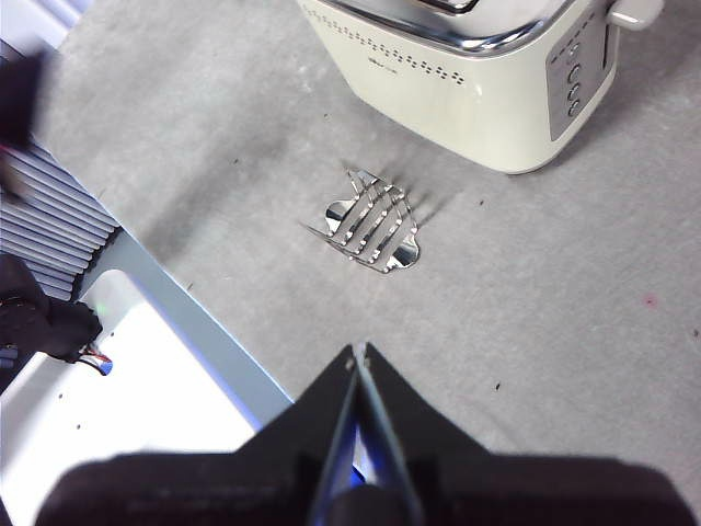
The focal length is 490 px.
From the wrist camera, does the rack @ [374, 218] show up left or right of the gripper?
right
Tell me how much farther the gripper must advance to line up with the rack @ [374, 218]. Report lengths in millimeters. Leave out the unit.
367
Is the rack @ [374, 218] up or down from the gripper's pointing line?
down
